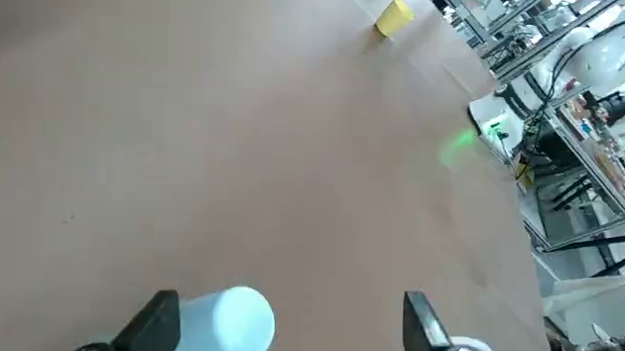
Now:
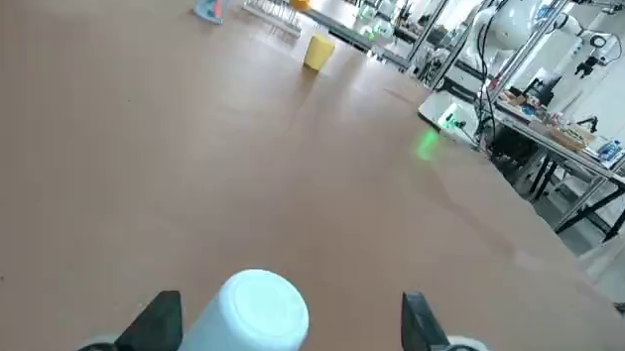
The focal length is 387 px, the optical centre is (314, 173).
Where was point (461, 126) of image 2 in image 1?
[503, 137]
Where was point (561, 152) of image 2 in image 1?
[599, 179]
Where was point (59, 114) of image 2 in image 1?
[129, 58]
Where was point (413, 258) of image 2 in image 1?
[388, 270]
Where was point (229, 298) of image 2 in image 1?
[216, 308]
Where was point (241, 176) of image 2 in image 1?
[268, 156]
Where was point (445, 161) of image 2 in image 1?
[468, 172]
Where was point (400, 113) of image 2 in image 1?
[449, 102]
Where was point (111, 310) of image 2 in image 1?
[132, 265]
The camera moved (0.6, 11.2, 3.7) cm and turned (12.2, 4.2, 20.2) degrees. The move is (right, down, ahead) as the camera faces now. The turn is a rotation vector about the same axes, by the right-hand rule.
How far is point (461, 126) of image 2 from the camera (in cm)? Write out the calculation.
Same point in image 1: (503, 137)
Lens distortion: small
Without the rotation = (503, 137) rotated by (-12.2, -4.2, -20.2) degrees = (458, 162)
Parallax in y = 162 − 126 = 36 px
Pixels from centre = 162 − 173 = -11 px
Depth = (focal length × move down − pixels from centre × move ahead) ÷ parallax = (387 × 11.2 − (-11) × 3.7) ÷ 36 = (4334.4 − (-40.7)) ÷ 36 = 4375.1 ÷ 36 = 121.5 cm
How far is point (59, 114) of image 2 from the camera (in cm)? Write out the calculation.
Same point in image 1: (129, 58)
Lens distortion: small
Without the rotation = (129, 58) rotated by (-12.2, -4.2, -20.2) degrees = (83, 215)
Parallax in y = 215 − 114 = 101 px
Pixels from centre = 215 − 173 = 42 px
Depth = (focal length × move down − pixels from centre × move ahead) ÷ parallax = (387 × 11.2 − 42 × 3.7) ÷ 101 = (4334.4 − 155.4) ÷ 101 = 4179 ÷ 101 = 41.4 cm
